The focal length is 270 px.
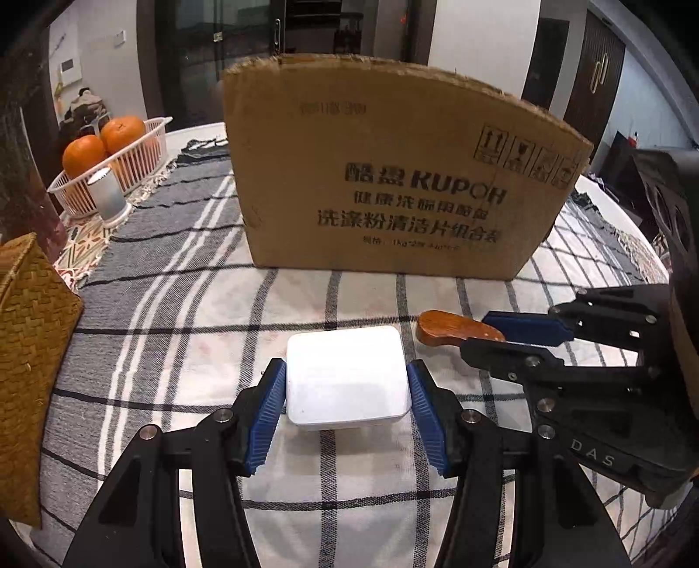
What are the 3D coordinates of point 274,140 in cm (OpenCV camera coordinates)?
(-3.8, -8.3, 12.0)

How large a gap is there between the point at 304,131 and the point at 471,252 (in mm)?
145

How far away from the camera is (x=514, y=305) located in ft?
0.658

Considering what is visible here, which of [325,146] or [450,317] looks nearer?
[325,146]

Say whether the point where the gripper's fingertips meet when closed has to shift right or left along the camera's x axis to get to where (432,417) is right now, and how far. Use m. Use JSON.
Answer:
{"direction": "right", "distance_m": 0.029}

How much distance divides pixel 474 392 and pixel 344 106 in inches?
7.21

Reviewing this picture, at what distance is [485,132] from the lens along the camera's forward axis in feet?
0.360

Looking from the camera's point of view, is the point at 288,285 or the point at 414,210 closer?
the point at 414,210

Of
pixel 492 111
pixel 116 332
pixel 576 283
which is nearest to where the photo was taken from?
pixel 492 111

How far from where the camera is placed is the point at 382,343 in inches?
4.74

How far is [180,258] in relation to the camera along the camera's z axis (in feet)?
0.686

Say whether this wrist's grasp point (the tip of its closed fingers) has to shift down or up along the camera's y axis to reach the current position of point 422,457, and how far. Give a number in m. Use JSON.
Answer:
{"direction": "down", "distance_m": 0.057}

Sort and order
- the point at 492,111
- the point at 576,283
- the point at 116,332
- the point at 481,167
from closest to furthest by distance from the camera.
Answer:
the point at 492,111
the point at 481,167
the point at 116,332
the point at 576,283

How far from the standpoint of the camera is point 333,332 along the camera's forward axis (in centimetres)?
12.3

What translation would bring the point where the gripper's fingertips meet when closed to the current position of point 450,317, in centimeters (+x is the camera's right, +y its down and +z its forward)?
(6.2, -2.3, 2.0)

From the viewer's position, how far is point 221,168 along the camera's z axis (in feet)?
1.042

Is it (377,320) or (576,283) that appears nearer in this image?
(377,320)

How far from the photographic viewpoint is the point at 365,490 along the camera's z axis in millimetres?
117

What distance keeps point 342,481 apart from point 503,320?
12.8cm

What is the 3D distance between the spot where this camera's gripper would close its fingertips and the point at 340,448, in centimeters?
4.9

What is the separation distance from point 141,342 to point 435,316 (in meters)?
0.208

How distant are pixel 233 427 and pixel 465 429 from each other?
0.072 metres

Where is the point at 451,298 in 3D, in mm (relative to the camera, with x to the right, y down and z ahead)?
(83, 1, 201)

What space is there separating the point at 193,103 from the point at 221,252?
5.310 feet

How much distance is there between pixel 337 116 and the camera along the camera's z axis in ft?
0.364

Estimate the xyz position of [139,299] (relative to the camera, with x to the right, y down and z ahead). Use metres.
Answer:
(-0.177, 0.002, 0.179)

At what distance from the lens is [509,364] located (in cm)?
10.9
